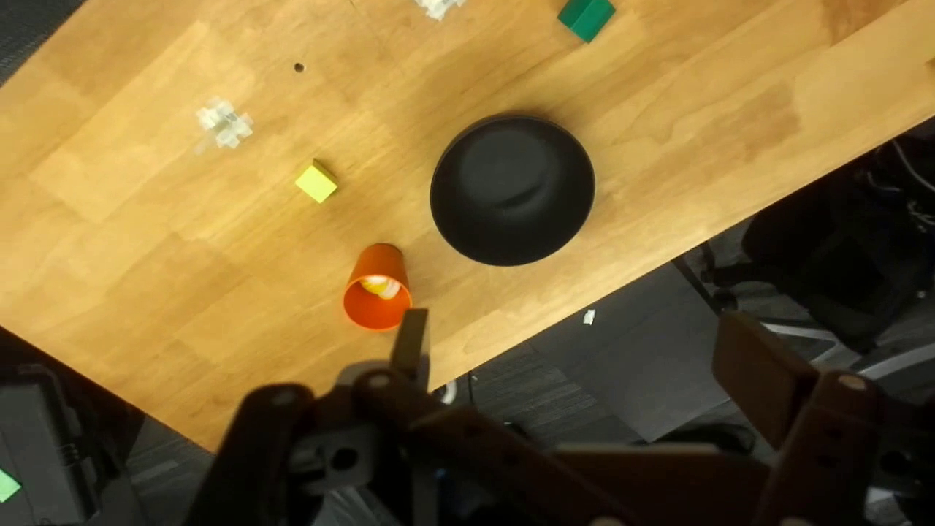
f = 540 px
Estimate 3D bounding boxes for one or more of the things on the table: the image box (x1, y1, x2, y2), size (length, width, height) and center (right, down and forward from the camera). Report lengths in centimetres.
- black bowl: [430, 115, 595, 266]; [16.9, 14.9, 5.3]; [4.7, -8.0, 58.7] cm

